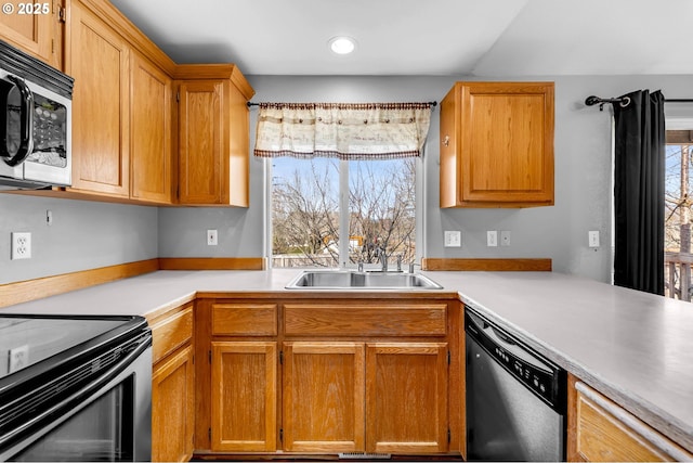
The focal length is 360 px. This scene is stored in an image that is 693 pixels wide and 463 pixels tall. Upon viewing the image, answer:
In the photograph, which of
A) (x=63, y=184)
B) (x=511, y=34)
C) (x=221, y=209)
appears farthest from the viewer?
(x=221, y=209)

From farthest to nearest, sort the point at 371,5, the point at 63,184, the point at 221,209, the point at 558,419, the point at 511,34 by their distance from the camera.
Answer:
1. the point at 221,209
2. the point at 511,34
3. the point at 371,5
4. the point at 63,184
5. the point at 558,419

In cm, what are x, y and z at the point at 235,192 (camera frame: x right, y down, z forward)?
(-69, -24, 223)

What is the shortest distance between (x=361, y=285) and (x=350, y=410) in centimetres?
81

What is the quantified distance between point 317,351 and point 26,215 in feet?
4.53

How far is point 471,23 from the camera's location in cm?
189

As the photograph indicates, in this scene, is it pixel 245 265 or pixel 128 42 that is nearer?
pixel 128 42

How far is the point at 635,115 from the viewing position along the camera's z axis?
2316 mm

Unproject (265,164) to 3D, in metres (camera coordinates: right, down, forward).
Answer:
(-0.57, -0.47, 2.53)

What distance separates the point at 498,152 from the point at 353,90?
41.7 inches

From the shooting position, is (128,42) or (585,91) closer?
(128,42)

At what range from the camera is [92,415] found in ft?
3.09

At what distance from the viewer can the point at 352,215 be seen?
101 inches

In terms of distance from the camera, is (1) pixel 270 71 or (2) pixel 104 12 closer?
(2) pixel 104 12

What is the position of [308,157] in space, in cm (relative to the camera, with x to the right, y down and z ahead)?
(-27, -51, 248)

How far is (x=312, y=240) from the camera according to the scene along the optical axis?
258 cm

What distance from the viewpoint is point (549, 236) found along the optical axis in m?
2.47

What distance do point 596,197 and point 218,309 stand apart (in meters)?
2.52

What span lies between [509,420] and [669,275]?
233cm

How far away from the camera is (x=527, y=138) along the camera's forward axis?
6.83 ft

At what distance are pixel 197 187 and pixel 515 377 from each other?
1883mm

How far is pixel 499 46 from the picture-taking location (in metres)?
2.19

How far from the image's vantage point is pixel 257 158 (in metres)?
2.50
